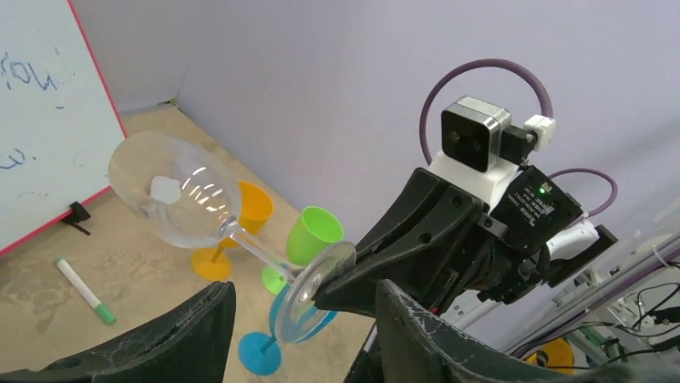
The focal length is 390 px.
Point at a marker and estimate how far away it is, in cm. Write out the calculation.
Location: (105, 315)
Edges: (57, 259), (112, 323)
Span in pixels = sqrt((112 - 57)**2 + (323 - 259)**2) = 84 px
True span ~ 12.1 cm
Depth = focal length * true span / span in pixels = 390 * 12.1 / 84 = 56.2 cm
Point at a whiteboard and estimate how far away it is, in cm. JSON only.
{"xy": [27, 131], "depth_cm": 52.3}
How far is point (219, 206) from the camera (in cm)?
26.1
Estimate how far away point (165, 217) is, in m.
0.250
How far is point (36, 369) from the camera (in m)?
0.451
